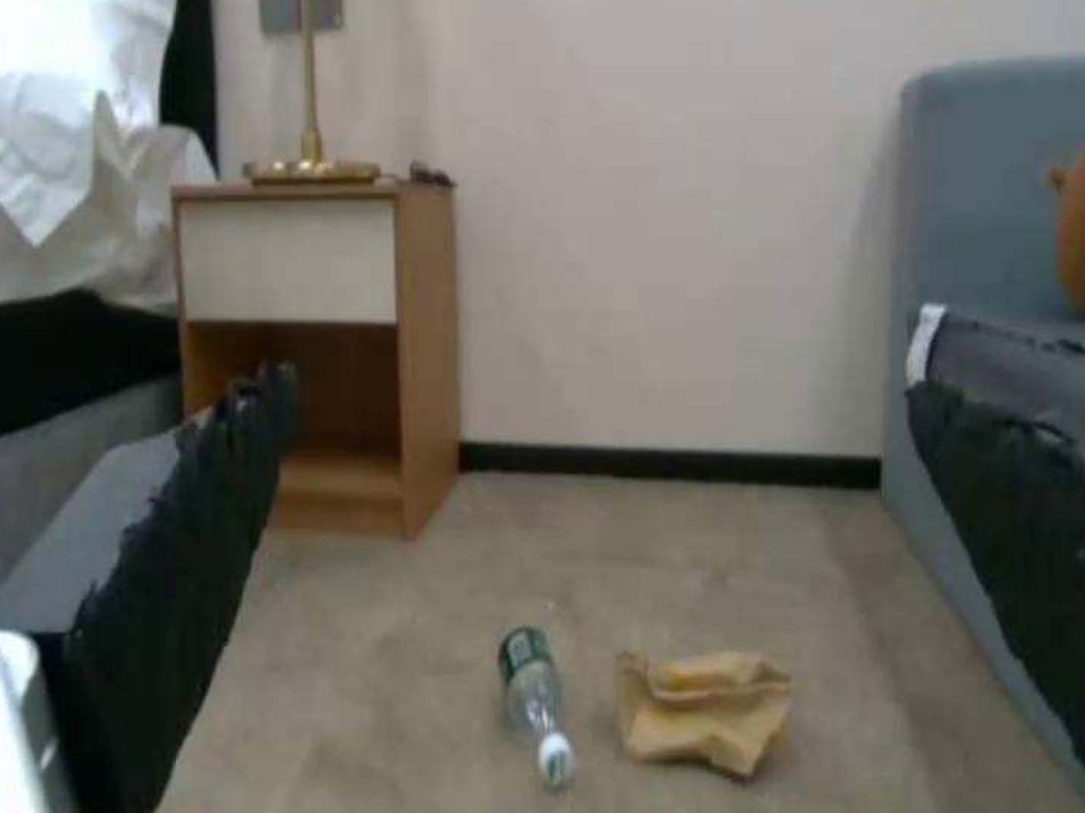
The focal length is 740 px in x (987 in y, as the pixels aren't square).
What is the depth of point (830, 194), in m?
1.372
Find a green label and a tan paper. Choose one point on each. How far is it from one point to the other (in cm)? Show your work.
Green label: at (522, 648), depth: about 81.4 cm
Tan paper: at (715, 709), depth: about 76.0 cm
Offset across the image: about 20.3 cm
Depth offset = 81.4 - 76.0 = 5.4 cm
Total distance = sqrt(offset across the image^2 + depth offset^2) = sqrt(20.3^2 + 5.4^2) = 21.0 cm
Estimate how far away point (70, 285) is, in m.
1.013
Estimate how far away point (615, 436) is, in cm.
149.6
